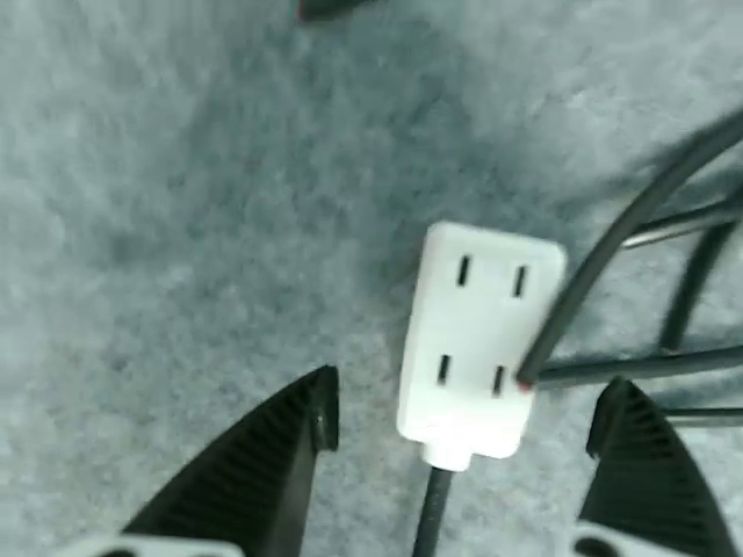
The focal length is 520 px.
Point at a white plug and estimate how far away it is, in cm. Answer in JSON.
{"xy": [489, 283], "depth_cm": 11.6}
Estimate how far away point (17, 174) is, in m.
0.123
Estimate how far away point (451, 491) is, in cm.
13.7
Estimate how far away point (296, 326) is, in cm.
13.0
